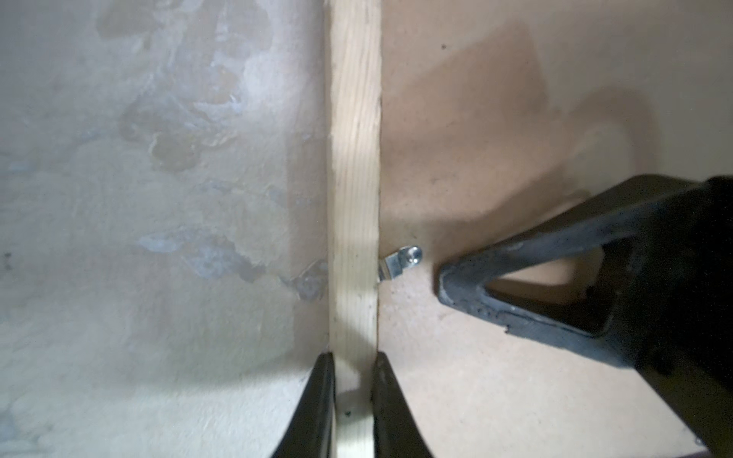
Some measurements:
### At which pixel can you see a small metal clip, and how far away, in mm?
x=401, y=263, 98 mm

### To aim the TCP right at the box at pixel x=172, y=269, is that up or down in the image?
I don't see the box anywhere in the frame.

